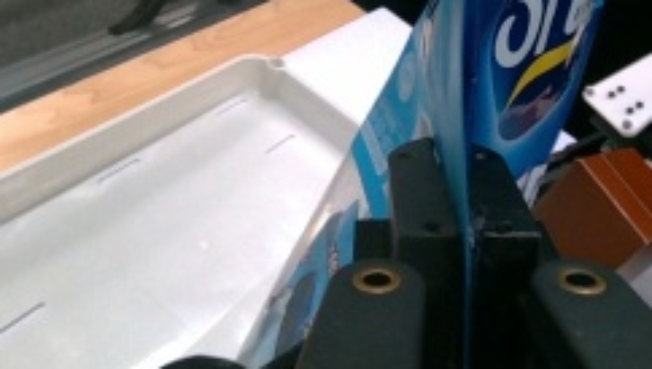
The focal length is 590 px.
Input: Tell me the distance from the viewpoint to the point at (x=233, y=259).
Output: Roughly 415 millimetres.
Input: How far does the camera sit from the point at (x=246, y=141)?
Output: Roughly 491 millimetres.
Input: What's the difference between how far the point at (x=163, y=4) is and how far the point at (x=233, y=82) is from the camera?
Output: Roughly 1115 millimetres.
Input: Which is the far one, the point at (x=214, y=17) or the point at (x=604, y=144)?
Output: The point at (x=214, y=17).
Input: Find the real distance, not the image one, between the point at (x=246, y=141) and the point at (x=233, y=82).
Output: Roughly 55 millimetres.
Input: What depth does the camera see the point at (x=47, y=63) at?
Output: Roughly 1431 millimetres.
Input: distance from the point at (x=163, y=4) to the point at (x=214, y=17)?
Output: Roughly 146 millimetres.
